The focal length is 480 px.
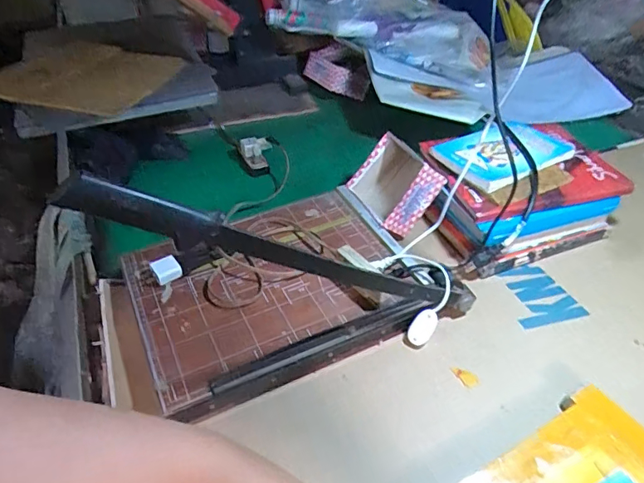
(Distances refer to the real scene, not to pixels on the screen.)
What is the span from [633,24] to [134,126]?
7.064 ft

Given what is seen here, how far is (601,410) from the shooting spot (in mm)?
555

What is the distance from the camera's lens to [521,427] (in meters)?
0.57

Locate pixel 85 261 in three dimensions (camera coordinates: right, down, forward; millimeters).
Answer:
(-411, 34, 830)

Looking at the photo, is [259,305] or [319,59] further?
[319,59]

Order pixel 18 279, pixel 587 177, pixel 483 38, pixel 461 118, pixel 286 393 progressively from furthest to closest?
1. pixel 18 279
2. pixel 483 38
3. pixel 461 118
4. pixel 587 177
5. pixel 286 393

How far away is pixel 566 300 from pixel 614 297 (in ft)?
0.25

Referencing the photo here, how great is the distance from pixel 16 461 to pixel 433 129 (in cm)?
95.7

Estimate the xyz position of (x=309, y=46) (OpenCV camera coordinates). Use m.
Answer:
(-0.032, -0.515, 1.261)

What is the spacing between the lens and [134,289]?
690 mm

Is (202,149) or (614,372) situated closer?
(614,372)

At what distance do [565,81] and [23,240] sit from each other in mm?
1860

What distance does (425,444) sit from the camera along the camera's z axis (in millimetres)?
562

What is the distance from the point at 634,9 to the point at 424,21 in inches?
62.38

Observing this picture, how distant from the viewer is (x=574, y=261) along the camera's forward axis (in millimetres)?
771

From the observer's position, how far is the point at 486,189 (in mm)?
728

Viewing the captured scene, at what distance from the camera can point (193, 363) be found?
59.9 centimetres

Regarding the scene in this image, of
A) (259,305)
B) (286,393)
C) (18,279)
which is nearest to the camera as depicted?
(286,393)

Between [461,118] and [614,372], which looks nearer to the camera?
[614,372]

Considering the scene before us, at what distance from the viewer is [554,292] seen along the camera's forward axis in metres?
0.72

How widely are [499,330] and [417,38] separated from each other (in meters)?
0.78

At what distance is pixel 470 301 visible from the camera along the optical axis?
2.216 ft

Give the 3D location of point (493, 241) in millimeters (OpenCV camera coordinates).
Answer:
(254, 1, 707)
